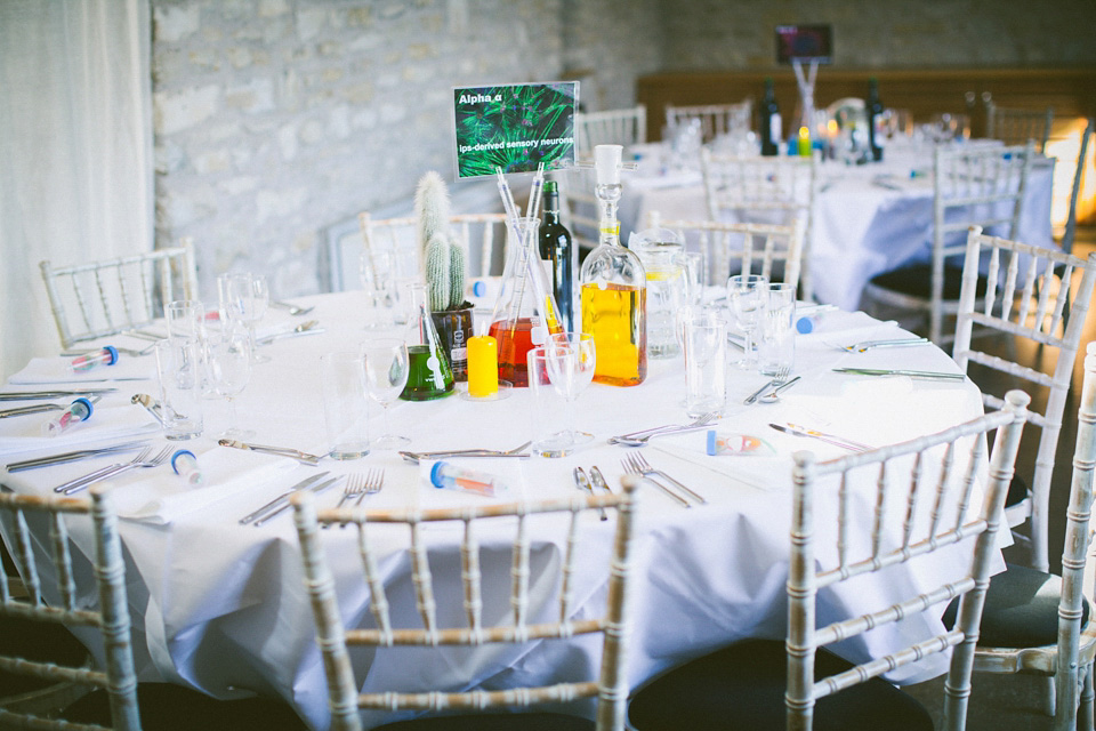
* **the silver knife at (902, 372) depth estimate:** 7.8 feet
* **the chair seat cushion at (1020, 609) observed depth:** 7.2 feet
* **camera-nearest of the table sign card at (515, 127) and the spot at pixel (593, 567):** the spot at pixel (593, 567)
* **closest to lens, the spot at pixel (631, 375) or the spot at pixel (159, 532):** the spot at pixel (159, 532)
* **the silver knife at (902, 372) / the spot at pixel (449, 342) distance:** 2.4 feet
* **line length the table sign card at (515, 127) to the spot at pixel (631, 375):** 1.4 feet
